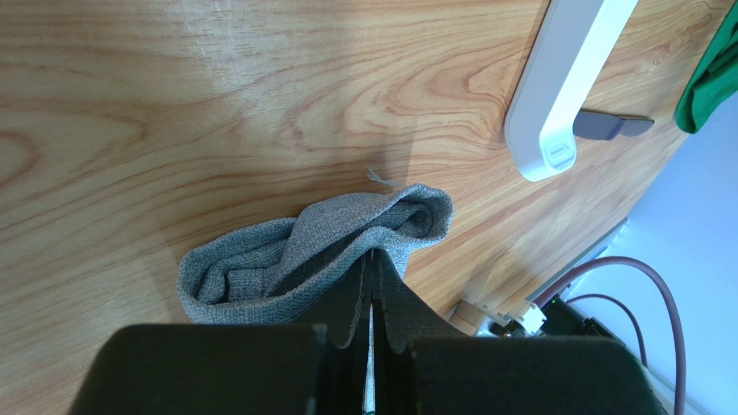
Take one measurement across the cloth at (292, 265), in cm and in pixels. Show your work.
Actual size ≈ 9.3 cm
Edges: (182, 303), (453, 211)
Size in pixels = √((453 − 182)² + (303 − 211)²) = 286 px
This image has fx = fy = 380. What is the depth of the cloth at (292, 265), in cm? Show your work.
Distance = focal length × actual size ÷ size in pixels = 380 × 9.3 ÷ 286 = 12.4 cm
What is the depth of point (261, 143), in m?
0.10
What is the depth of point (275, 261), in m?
0.12
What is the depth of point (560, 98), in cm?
15.1
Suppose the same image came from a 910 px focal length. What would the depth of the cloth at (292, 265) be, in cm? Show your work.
Distance = focal length × actual size ÷ size in pixels = 910 × 9.3 ÷ 286 = 29.6 cm
